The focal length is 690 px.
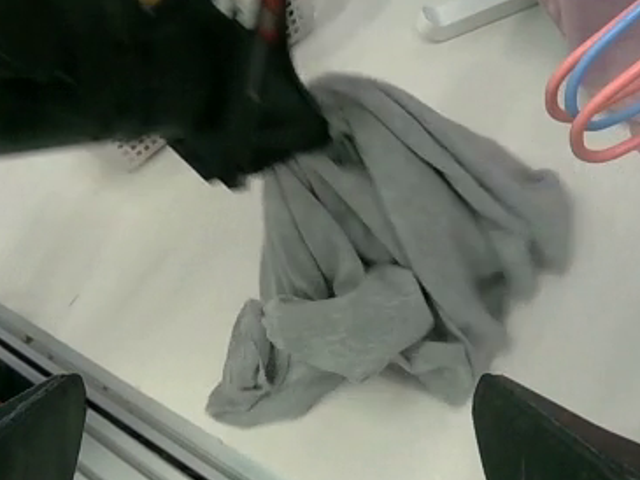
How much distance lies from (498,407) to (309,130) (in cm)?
27.0

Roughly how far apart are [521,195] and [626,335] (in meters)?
0.126

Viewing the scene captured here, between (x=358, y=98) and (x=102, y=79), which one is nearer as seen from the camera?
(x=102, y=79)

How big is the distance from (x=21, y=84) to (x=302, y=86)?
15.3cm

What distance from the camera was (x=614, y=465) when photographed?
0.298ft

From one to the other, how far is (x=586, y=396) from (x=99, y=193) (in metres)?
0.549

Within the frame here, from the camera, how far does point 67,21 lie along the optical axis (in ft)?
0.750

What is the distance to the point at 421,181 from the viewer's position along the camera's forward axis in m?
0.434

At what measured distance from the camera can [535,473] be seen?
4.40 inches

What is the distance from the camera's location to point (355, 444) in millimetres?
513

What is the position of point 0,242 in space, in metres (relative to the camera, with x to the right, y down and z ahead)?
(-0.373, 0.003, 0.784)

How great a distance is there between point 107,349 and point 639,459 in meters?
0.608

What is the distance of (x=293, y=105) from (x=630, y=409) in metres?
0.306

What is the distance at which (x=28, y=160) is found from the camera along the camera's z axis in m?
0.852

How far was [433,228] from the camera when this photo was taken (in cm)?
45.0

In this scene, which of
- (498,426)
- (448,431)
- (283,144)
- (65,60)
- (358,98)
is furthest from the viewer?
(448,431)

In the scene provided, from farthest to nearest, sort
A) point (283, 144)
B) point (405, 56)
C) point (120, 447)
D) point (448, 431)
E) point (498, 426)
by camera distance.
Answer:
point (405, 56) > point (120, 447) > point (448, 431) > point (283, 144) > point (498, 426)

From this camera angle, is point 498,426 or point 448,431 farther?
point 448,431

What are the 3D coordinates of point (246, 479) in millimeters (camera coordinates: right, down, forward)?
(-58, 189, 527)

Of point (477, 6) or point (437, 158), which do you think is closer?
point (437, 158)

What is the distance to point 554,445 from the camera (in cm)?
10.5

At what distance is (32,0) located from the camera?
8.73 inches

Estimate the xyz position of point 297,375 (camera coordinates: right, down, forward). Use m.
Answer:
(-0.018, 0.105, 0.525)
